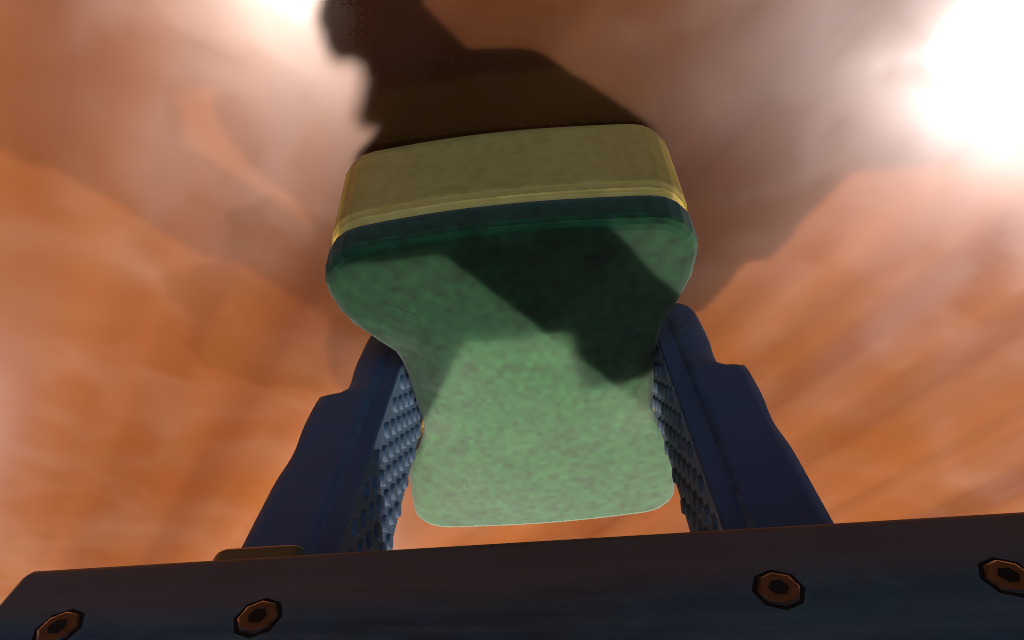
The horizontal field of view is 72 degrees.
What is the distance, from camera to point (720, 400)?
0.389 ft

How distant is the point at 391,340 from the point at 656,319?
50 millimetres

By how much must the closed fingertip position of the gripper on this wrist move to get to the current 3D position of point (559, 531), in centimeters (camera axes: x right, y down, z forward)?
(1.2, 6.7, 8.8)

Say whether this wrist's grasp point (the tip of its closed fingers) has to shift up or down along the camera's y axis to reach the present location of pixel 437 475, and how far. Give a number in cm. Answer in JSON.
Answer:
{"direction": "down", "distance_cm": 2.9}

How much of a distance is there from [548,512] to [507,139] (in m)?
0.094

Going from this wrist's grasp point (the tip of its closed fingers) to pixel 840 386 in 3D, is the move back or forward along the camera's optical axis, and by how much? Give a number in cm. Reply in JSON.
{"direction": "forward", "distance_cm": 3.1}

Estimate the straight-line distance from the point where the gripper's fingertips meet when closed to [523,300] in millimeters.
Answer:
39

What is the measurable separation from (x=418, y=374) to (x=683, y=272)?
5.6 cm

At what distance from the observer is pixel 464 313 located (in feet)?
0.422

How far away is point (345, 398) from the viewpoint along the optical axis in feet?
0.433

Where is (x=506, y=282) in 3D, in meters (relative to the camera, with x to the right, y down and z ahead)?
(-0.001, -0.007, 0.123)

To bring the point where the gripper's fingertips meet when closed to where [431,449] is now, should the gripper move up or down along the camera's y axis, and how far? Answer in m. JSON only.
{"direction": "down", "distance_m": 0.022}

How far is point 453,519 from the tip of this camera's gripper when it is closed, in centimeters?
5.0

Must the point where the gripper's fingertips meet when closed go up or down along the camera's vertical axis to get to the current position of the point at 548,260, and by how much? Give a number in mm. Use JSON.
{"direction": "up", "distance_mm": 18}

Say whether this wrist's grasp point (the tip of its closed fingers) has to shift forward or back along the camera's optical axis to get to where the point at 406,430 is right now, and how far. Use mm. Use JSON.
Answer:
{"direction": "back", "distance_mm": 20}

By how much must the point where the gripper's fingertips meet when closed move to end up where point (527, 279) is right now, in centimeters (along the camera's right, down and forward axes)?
(-0.2, -1.5, -4.1)

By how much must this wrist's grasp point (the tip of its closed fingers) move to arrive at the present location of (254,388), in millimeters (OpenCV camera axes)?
(-75, 11, 31)

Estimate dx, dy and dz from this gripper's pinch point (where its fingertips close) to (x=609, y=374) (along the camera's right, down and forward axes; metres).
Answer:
(0.015, 0.003, -0.022)

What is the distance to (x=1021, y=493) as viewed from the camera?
0.236 metres

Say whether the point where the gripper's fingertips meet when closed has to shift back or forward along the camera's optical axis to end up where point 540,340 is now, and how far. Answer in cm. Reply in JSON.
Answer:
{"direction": "back", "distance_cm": 3.0}
